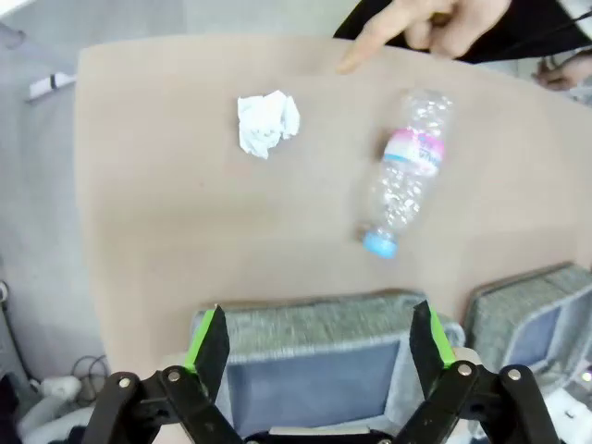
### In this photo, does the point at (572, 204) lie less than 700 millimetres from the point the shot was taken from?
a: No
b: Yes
b

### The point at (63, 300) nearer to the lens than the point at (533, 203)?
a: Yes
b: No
b

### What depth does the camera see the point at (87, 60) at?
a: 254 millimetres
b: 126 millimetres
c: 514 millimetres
a

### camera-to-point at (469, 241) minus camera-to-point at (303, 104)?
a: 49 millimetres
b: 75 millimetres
b

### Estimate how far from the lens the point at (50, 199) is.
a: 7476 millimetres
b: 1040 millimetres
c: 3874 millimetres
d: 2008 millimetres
b

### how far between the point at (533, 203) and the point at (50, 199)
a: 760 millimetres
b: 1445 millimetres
b

